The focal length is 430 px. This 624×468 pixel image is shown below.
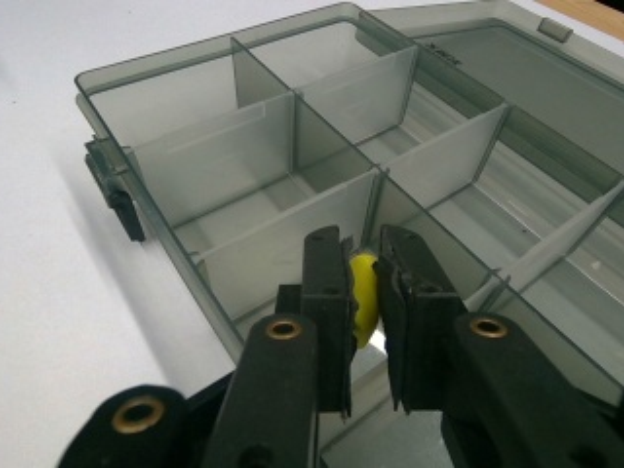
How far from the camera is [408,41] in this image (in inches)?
7.15

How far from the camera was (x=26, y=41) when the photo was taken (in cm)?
25.0

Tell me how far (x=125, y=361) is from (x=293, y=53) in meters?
0.150

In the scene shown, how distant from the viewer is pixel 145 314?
145 millimetres

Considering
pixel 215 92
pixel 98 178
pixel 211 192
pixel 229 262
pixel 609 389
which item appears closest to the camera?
pixel 609 389

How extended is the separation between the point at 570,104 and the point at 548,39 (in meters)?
0.059

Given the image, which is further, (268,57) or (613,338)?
(268,57)

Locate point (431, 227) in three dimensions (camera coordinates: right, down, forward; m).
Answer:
(0.035, -0.002, 0.122)

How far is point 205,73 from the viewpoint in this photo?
183 millimetres

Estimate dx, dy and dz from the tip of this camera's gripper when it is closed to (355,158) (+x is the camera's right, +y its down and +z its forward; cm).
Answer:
(0.3, -3.1, 2.8)

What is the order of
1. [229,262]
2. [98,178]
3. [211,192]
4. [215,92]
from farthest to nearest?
1. [215,92]
2. [211,192]
3. [98,178]
4. [229,262]

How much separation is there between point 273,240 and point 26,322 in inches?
3.55

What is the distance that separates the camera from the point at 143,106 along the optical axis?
0.569 ft

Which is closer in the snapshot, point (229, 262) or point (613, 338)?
point (229, 262)

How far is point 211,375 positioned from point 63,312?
0.057 metres

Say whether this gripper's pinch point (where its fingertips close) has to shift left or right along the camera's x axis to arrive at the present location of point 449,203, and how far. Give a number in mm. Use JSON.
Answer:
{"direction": "right", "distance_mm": 47}

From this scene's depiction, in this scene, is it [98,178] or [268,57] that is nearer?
[98,178]

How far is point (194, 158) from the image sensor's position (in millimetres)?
149

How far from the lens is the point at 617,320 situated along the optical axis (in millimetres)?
148

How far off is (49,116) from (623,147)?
288 mm

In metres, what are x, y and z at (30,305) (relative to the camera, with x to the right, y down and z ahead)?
(-0.096, 0.024, 0.146)

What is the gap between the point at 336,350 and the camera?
73 mm

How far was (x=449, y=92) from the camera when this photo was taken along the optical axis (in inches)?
6.93

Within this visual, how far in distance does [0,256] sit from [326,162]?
125 millimetres

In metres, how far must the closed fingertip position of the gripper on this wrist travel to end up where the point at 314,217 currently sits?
0.022

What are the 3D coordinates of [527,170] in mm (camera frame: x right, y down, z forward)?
(88, -26, 171)

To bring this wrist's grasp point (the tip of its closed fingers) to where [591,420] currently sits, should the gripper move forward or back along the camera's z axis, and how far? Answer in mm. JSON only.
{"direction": "back", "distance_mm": 63}
